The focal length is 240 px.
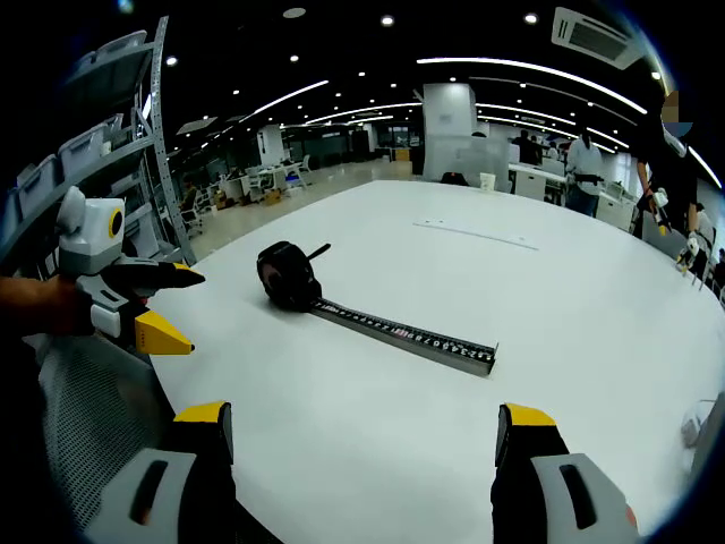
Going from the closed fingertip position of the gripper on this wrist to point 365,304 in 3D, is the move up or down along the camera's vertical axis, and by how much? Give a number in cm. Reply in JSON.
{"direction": "up", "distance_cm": 4.3}

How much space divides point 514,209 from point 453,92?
507.6cm

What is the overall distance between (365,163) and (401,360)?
232.25 inches

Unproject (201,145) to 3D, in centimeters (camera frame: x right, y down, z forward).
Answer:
(-423.5, -369.9, 422.5)

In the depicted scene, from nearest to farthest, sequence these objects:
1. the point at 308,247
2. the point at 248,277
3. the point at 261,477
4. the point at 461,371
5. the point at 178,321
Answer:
the point at 261,477, the point at 461,371, the point at 178,321, the point at 248,277, the point at 308,247

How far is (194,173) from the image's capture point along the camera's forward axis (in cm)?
430.3

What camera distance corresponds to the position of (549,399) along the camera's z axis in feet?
0.530

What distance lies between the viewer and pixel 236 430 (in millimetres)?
171

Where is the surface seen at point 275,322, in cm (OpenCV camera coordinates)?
(-11.9, 4.3, 29.7)

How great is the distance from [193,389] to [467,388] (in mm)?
295

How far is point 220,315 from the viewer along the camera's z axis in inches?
12.59

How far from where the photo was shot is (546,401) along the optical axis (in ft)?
0.528

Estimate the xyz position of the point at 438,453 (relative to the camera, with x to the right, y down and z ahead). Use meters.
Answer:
(0.056, 0.127, 0.148)

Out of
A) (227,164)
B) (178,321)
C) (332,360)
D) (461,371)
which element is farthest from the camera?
(227,164)

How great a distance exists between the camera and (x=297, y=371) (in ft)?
0.754

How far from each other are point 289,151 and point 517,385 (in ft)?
20.891

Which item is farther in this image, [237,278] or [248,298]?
[237,278]

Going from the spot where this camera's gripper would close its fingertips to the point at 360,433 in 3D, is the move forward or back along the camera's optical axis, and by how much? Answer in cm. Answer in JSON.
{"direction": "forward", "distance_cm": 4.5}

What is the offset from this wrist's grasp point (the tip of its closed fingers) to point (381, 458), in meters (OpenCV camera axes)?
(0.007, 0.067, 0.025)

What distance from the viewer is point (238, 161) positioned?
16.178ft

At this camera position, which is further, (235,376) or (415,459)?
(235,376)

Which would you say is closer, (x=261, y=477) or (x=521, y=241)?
(x=261, y=477)

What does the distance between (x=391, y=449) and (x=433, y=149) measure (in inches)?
51.12

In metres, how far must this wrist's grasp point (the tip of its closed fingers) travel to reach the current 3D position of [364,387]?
0.088

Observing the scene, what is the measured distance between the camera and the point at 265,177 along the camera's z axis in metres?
4.257

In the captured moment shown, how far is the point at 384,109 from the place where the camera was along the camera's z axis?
471.4 centimetres

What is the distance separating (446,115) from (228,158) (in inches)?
212.41
